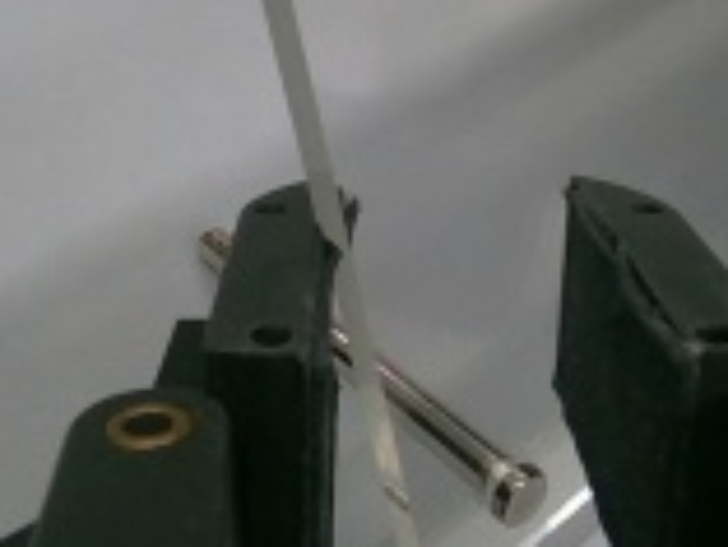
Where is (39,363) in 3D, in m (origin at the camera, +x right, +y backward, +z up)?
(-0.049, -0.151, -0.013)

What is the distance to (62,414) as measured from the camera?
0.148 meters

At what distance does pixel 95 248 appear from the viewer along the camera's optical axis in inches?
6.37

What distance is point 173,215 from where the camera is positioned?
167 millimetres

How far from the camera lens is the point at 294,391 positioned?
8.1cm

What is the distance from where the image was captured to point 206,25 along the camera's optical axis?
7.40 inches

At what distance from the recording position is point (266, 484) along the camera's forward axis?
8.2 centimetres

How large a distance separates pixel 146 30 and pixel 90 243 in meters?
0.047

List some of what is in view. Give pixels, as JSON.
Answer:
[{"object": "metal pin", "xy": [410, 405]}]

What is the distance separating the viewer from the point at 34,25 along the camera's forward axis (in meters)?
0.182

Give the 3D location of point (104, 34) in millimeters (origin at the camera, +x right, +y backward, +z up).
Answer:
(-48, -183, 44)

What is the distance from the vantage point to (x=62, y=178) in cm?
16.7
